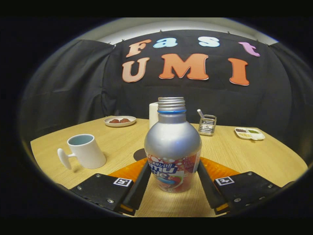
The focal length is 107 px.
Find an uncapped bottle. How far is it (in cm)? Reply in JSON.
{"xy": [172, 146], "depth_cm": 9.5}
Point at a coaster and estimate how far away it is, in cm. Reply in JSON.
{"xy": [139, 154], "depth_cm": 30.0}
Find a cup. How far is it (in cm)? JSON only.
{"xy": [85, 150], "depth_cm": 16.7}
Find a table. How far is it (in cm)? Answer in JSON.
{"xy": [252, 156], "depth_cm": 27.5}
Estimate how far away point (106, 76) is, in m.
0.905
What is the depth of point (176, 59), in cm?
75.6
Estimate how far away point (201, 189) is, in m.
0.164
